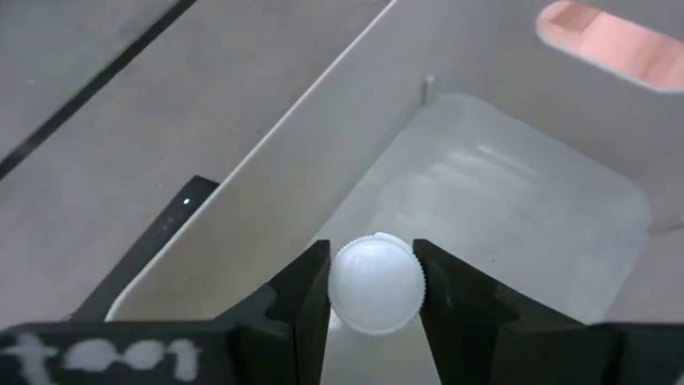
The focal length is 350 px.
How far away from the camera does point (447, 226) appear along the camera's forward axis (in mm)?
166

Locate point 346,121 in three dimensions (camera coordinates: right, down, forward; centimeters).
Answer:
(0.1, -2.9, 13.5)

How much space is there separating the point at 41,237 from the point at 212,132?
2.015ft

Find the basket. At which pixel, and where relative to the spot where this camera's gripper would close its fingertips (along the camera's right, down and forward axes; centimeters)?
(514,215), offset (7.1, -1.0, 5.4)

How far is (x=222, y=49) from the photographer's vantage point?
50.27 inches

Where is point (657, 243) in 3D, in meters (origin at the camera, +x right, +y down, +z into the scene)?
(0.134, 0.020, 0.147)

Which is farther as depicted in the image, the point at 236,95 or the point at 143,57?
the point at 143,57

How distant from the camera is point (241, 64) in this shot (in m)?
1.242

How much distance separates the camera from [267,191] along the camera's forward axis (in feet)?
0.391

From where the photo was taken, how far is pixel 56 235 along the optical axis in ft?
3.463

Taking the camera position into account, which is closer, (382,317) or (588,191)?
(382,317)

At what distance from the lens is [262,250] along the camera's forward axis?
0.138m

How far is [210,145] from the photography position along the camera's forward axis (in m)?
1.136

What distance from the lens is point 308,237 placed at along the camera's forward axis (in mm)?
168

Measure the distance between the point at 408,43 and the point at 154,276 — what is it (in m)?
0.121

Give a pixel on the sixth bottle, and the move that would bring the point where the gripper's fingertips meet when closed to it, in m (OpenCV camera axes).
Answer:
(375,283), offset (-0.002, 0.003, -0.022)

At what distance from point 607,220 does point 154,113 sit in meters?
1.349

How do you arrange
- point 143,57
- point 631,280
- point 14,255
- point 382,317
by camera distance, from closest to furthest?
point 382,317
point 631,280
point 14,255
point 143,57
